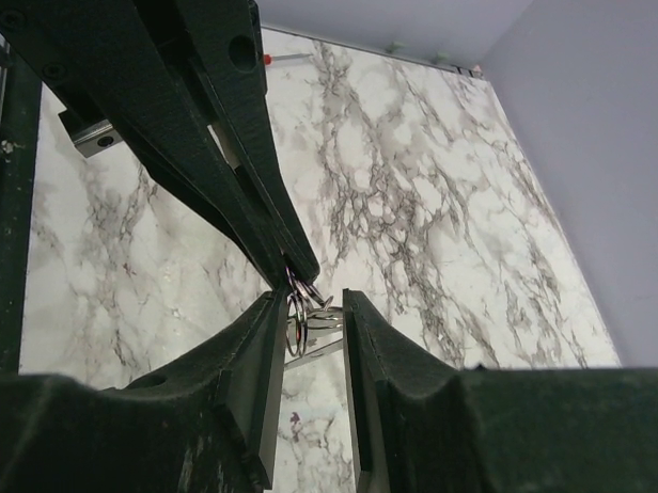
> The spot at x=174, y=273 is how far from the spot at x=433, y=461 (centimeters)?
It's about 38.2 centimeters.
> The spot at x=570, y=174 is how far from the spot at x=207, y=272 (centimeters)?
It's about 59.0 centimeters.
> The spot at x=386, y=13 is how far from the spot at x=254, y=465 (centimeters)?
It's about 73.7 centimeters.
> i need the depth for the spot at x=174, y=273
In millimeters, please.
Approximately 386 millimeters.
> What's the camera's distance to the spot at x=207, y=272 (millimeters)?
It's roughly 399 millimeters from the lens.
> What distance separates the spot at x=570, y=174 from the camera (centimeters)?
Estimated at 66.9 centimeters.
